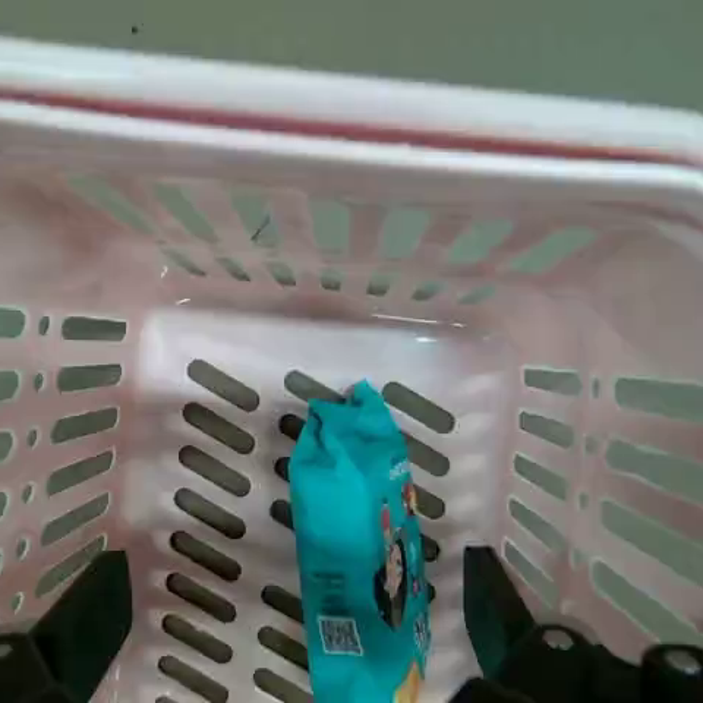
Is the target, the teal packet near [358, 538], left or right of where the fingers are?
I'd say right.
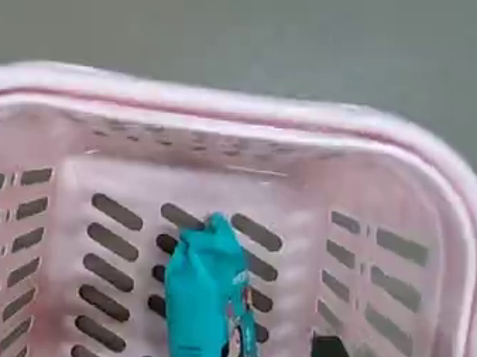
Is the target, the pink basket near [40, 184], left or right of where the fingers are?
I'd say left.
